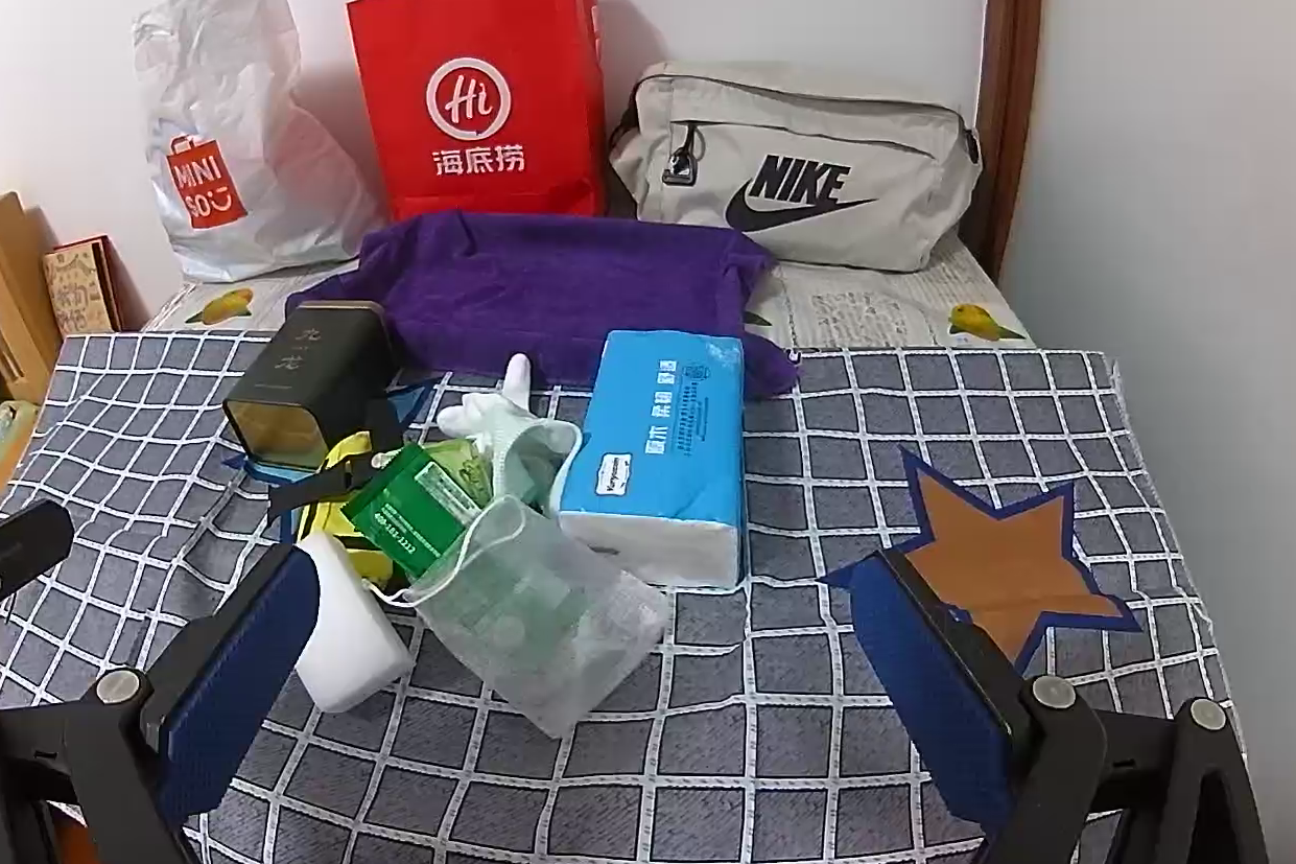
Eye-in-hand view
Q1. The grey Nike bag seen at column 783, row 155 is where the dark green box seen at column 308, row 390 has to end up. Which way does it move, left or right?
A1. Right.

Q2. If the robot picked up the dark green box seen at column 308, row 390, would it need to carry it left or right to reach the tissue pack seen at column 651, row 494?
A2. Right.

Q3. Is the width of the tissue pack under 100 mm?
A3. Yep.

